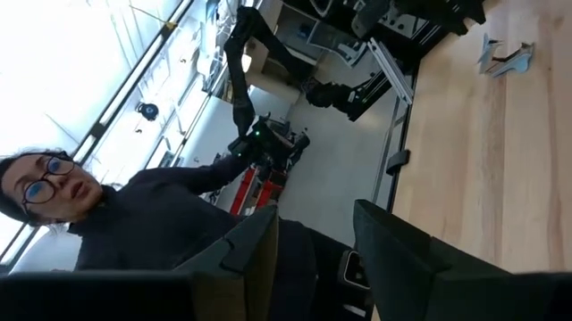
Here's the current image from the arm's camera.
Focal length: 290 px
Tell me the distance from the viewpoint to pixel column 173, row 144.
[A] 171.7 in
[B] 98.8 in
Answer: A
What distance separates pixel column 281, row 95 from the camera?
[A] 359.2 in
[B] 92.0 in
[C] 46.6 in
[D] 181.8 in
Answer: D
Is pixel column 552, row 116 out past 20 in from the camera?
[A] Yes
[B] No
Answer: B
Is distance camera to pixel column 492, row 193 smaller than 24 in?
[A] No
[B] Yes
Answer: B
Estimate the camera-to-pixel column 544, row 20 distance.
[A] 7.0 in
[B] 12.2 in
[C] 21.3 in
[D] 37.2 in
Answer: B
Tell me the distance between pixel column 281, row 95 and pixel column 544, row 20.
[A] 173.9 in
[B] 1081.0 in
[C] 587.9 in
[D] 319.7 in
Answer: A
